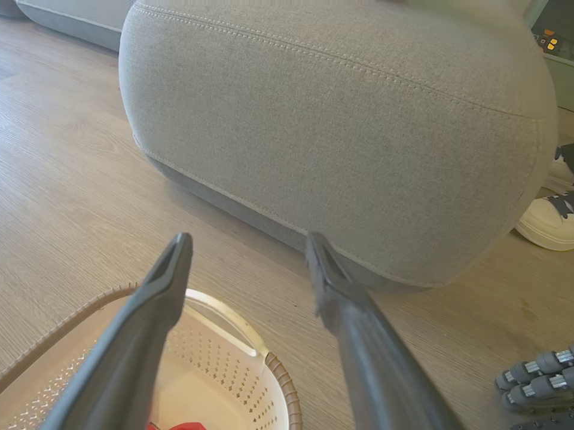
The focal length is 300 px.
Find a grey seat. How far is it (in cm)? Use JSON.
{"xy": [344, 137], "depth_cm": 30.6}
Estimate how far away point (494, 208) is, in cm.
28.1
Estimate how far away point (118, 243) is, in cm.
52.3
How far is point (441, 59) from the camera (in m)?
0.27
